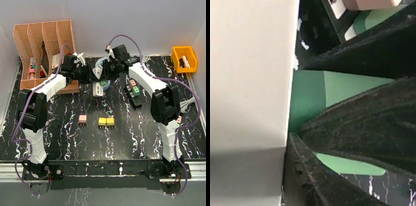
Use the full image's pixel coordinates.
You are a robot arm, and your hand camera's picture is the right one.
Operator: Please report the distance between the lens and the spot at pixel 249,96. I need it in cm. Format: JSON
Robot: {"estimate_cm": 11}
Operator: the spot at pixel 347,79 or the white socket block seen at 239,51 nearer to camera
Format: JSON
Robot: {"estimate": "white socket block seen at 239,51"}
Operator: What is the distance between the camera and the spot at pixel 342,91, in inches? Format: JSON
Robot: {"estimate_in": 6}
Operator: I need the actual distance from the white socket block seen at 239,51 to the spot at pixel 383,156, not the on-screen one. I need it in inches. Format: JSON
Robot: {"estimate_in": 3}
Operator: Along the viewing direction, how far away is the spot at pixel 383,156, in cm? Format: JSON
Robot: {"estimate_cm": 15}
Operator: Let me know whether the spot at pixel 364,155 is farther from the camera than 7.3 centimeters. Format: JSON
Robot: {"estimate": true}
